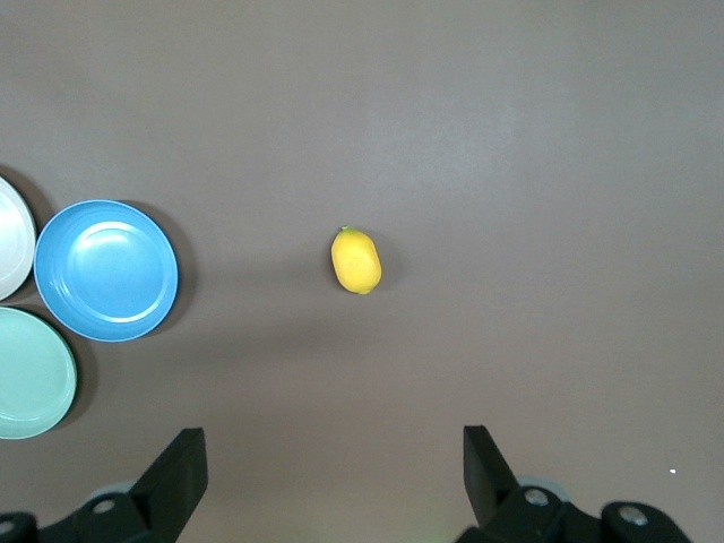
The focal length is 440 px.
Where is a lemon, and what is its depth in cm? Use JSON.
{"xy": [355, 260], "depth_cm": 55.8}
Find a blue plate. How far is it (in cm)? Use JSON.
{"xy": [106, 270], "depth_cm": 60.6}
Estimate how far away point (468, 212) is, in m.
0.597
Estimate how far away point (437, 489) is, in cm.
66.9
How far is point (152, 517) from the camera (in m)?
0.112
